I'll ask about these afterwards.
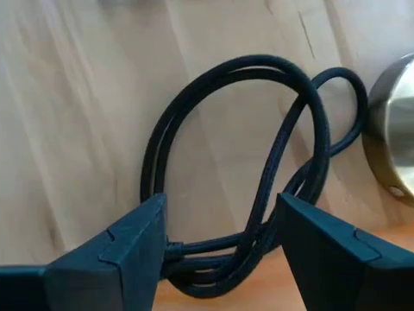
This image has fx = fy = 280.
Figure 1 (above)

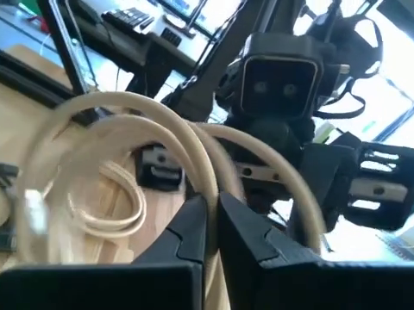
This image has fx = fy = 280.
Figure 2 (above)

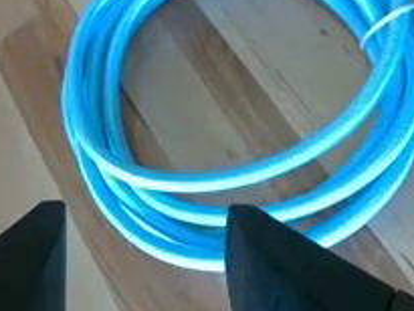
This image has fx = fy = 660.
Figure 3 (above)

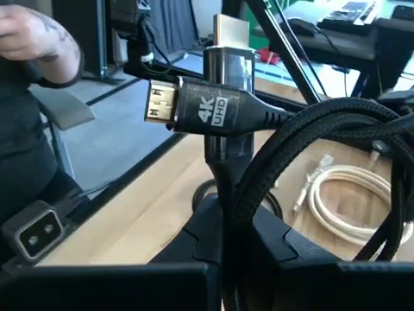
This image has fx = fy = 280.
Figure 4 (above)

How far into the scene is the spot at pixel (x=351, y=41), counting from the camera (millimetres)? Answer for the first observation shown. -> Approximately 163 millimeters.
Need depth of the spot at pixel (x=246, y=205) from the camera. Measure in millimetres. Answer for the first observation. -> It's roughly 158 millimeters from the lens.
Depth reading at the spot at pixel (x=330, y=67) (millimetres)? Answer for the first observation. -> The depth is 162 millimeters.
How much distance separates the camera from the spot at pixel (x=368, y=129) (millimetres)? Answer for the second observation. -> Somewhere near 3827 millimeters.
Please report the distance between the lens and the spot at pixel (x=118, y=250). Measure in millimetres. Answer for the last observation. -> About 321 millimeters from the camera.
